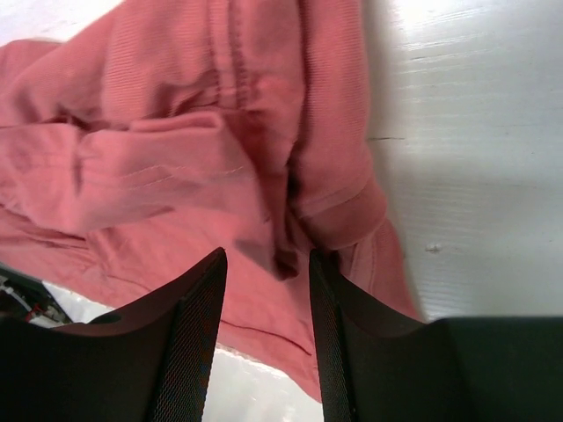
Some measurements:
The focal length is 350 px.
If I wanted my jaws lined up with the pink cloth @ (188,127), how far would I slide sideways (mm)? Positive means right.
Answer:
-23
How far ahead of the fingertips, along the gripper's axis, is the pink cloth (mm)?
Answer:
8
